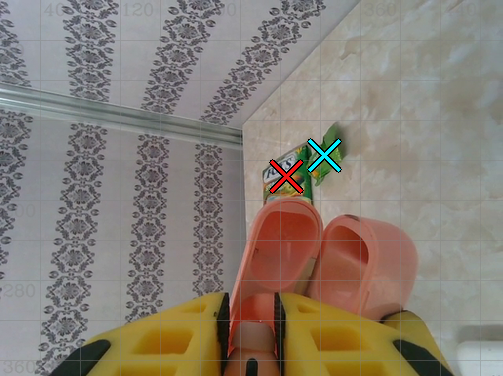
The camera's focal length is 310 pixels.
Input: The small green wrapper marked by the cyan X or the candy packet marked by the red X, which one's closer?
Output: The small green wrapper.
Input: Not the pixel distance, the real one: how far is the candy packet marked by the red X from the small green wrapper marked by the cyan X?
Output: Roughly 0.092 metres.
